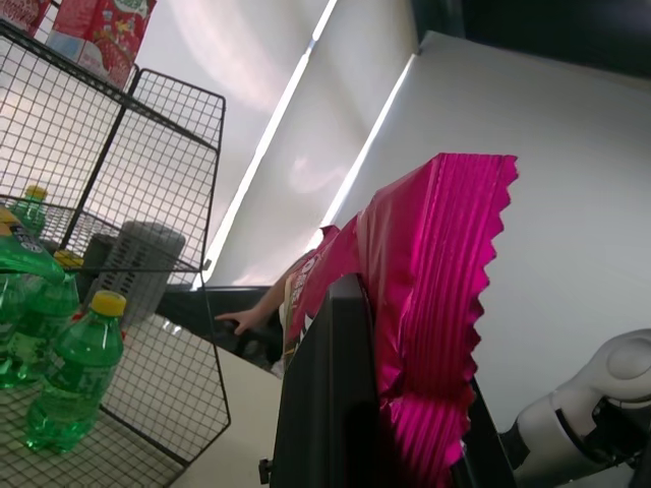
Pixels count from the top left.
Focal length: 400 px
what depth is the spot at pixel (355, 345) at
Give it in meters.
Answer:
approx. 0.072 meters
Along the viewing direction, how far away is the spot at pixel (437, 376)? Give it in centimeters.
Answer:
approx. 6.3 centimeters
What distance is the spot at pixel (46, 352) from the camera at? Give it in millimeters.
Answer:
approx. 424 millimeters
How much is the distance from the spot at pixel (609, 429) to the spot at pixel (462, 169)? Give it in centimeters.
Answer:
approx. 37.4 centimeters
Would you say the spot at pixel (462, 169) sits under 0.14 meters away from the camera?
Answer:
yep
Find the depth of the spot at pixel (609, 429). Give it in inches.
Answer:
approx. 12.9 inches
